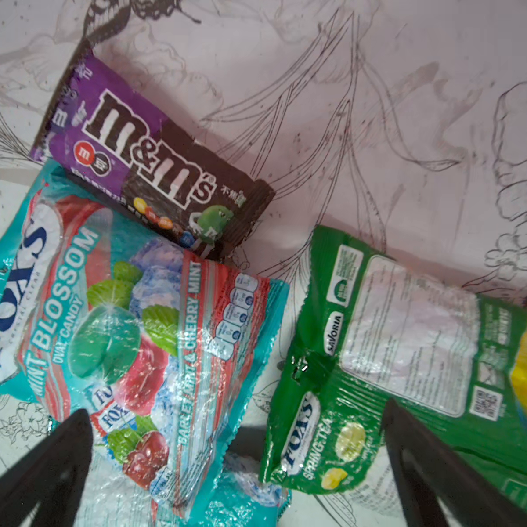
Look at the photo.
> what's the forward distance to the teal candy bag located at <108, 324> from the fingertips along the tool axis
I'd say 5.3 centimetres.
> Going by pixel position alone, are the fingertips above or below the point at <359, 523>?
The fingertips appear above the point at <359, 523> in the 2D image.
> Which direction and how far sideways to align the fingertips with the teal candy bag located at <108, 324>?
6.4 centimetres to the left or so.
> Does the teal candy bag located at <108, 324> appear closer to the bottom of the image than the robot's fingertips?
No.
